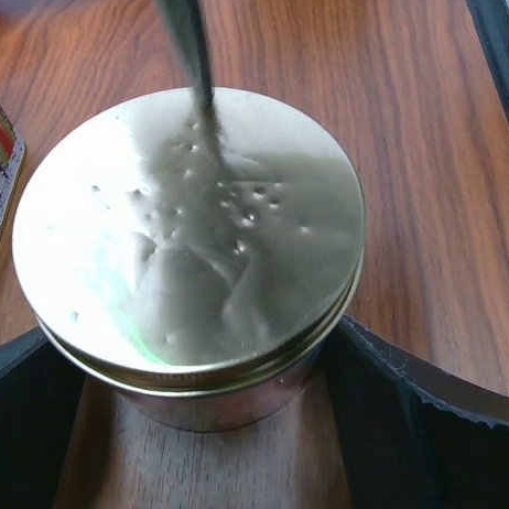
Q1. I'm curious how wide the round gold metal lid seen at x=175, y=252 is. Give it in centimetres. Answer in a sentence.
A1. Edge to edge, the round gold metal lid seen at x=175, y=252 spans 7.9 cm.

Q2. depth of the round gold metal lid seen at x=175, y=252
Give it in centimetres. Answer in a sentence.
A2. Along the camera's viewing axis, the round gold metal lid seen at x=175, y=252 is 9.3 cm out.

